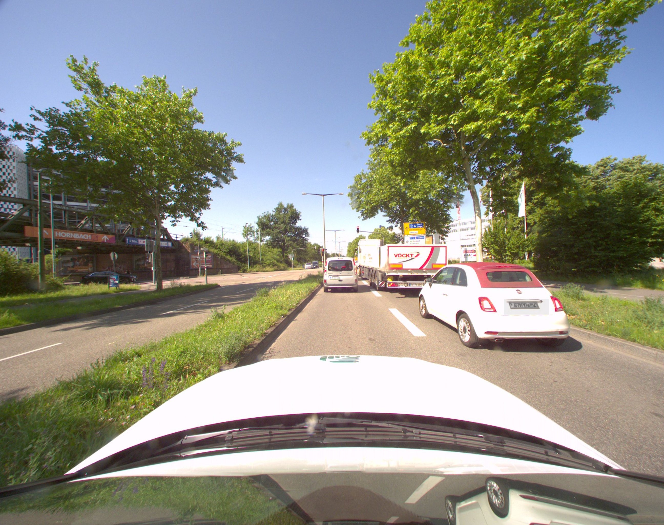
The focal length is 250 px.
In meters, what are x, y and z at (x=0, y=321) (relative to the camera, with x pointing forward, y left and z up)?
(7.18, 9.71, -1.73)

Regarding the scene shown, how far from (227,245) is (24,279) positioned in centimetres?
3548

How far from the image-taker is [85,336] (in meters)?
6.20

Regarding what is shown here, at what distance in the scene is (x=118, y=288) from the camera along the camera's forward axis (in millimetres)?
18217

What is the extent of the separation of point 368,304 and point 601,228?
1361 cm

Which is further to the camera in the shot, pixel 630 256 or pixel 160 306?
pixel 630 256

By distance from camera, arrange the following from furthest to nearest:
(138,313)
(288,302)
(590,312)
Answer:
(138,313), (288,302), (590,312)

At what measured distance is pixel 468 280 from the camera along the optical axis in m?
4.63

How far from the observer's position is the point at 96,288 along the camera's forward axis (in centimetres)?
1899

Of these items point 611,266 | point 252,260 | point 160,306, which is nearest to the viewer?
point 160,306

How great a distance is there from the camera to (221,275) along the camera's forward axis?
40.8 meters

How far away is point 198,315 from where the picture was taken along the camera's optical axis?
7.96m

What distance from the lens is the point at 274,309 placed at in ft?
22.1

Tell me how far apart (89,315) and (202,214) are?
12.8 meters

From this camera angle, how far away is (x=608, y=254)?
12.7m

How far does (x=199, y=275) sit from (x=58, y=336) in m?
36.4

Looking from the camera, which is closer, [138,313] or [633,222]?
[138,313]

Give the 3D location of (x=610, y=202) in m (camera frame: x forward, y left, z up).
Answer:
(12.64, -13.94, 2.95)

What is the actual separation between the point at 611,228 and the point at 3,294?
35300mm

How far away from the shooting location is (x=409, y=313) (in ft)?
23.5

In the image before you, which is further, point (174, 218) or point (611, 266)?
point (174, 218)

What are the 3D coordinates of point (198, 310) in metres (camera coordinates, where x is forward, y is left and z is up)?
(9.02, 5.00, -1.77)

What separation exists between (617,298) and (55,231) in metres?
42.9
